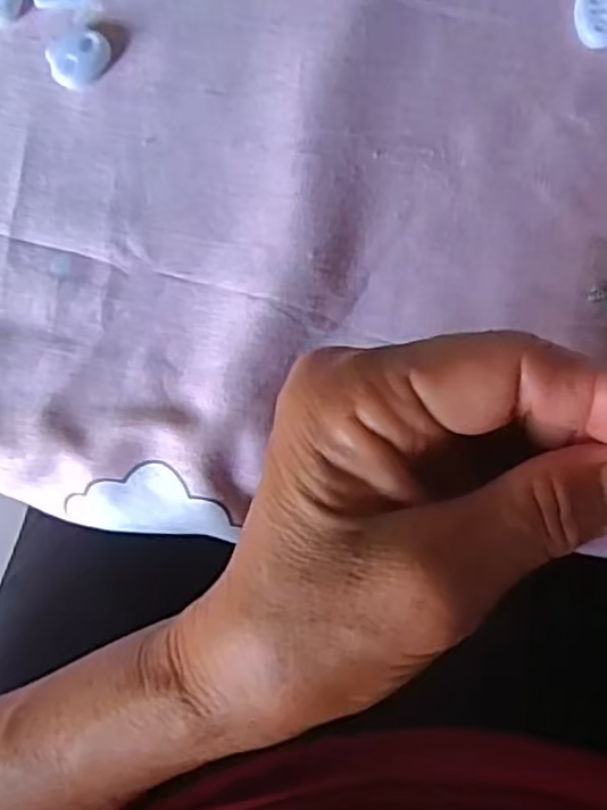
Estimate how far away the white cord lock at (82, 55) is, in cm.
26.8
